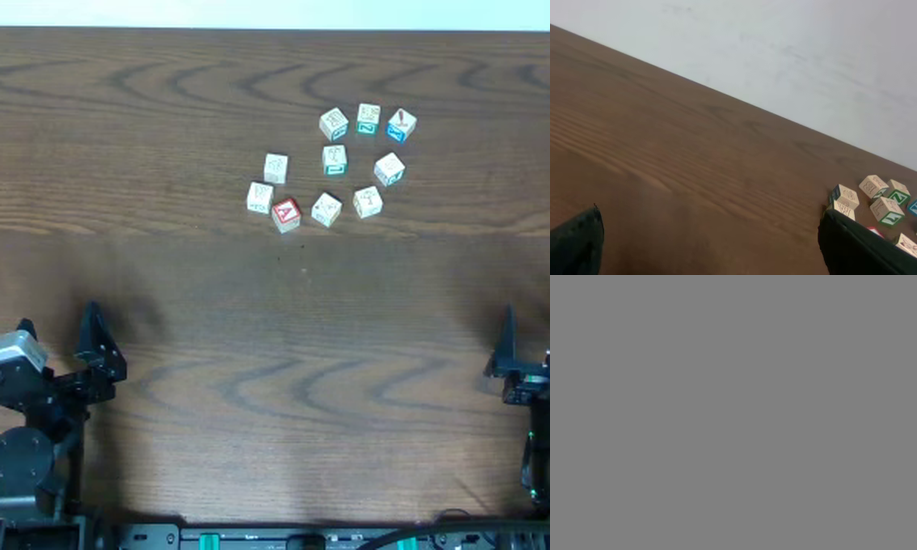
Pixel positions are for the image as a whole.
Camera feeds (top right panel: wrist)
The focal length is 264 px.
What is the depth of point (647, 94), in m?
0.493
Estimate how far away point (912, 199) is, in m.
0.511
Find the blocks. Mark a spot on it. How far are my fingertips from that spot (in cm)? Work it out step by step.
Where the fingertips would meet: pixel (709, 222), depth ≈ 9.5 cm
Blocks: pixel (888, 210), depth ≈ 40.3 cm
Ahead = object depth − fingertip depth = 40.3 − 9.5 = 30.8 cm
Right of the fingertips ≈ 27.5 cm
Down from the fingertips ≈ 9.1 cm
Straight-line distance = √(ahead² + right² + down²) = √(30.8² + 27.5² + 9.1²) = 42.3 cm
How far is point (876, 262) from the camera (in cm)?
6.3
